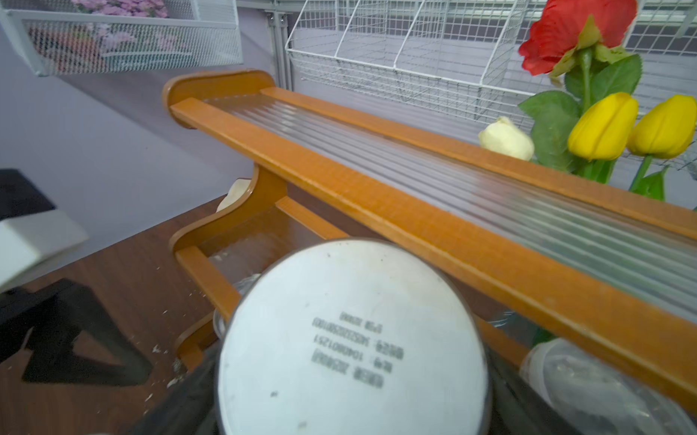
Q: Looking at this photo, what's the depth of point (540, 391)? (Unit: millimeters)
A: The depth is 125 mm.
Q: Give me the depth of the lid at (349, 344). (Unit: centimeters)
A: Depth: 6.8 cm.
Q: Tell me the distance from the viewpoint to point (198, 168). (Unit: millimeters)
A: Point (198, 168) sits about 609 mm away.
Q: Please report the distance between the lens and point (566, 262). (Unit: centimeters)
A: Close to 9.4 cm.
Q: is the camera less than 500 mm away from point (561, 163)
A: yes
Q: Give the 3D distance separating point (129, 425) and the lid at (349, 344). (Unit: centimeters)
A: roughly 36.9 cm
